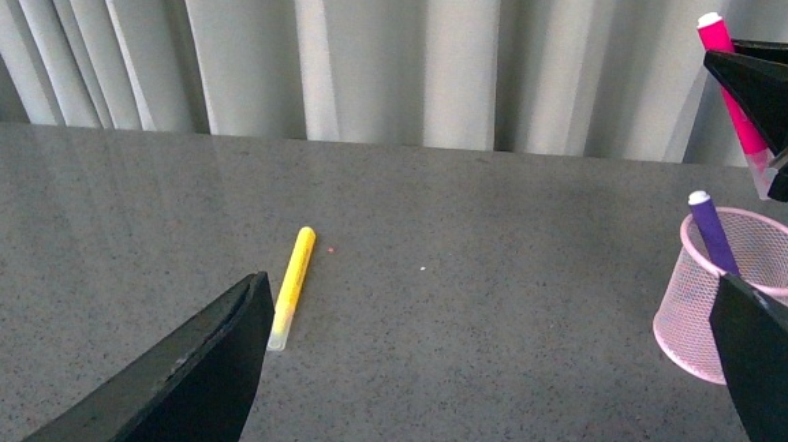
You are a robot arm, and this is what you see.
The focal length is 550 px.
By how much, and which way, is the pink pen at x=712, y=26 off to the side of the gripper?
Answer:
right by 15.2 cm
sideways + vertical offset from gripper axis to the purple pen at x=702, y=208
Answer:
right by 17.4 cm / down by 13.3 cm
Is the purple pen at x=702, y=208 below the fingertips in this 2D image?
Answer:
no
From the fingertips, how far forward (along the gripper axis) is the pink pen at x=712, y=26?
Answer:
24.2 cm
